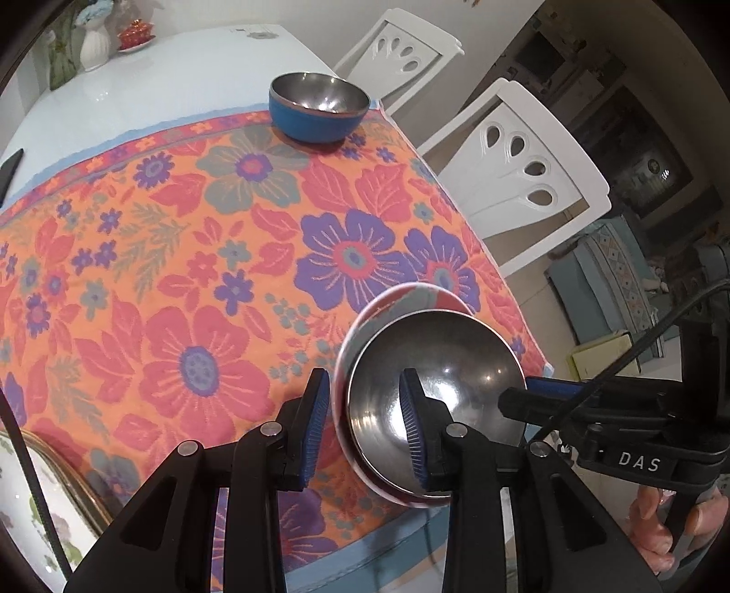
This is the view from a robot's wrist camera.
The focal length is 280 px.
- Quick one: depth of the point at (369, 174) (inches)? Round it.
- Approximately 12 in.
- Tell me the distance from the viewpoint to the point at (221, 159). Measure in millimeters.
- Its depth is about 244 mm.
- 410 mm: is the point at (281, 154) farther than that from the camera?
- No.
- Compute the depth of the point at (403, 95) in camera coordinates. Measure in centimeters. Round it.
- Roughly 54 cm.
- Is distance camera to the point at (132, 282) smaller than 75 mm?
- No.
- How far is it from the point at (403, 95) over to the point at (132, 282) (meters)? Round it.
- Estimated: 0.68 m.
